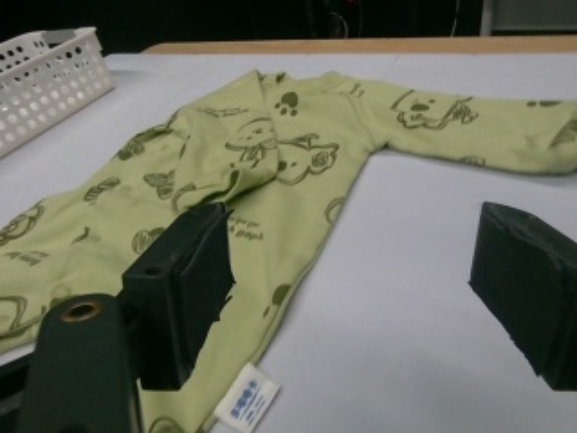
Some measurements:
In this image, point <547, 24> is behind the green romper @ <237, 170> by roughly one hundred five centimetres.
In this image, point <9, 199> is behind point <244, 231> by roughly twelve centimetres.
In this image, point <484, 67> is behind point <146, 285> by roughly twenty-nine centimetres.
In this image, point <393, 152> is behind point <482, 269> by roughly twenty-one centimetres.
